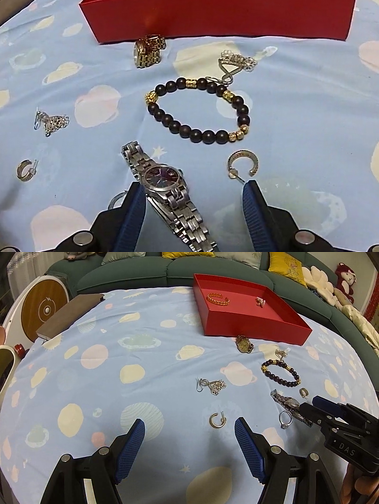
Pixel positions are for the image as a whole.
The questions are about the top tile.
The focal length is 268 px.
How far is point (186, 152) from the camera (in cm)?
16.1
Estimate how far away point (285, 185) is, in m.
0.135
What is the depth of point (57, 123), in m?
0.198
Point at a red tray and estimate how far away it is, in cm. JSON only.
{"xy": [218, 18], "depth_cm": 20.7}
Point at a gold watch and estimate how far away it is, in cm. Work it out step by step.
Pixel: (149, 49)
Edge pixels: (133, 52), (161, 52)
Apparent size = 161 - 133 = 28 px
Actual size ≈ 2.4 cm
Distance from the camera = focal length · actual size / apparent size = 268 · 2.4 / 28 = 23.0 cm
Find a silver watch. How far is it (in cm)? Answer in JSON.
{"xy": [168, 187], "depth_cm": 14.0}
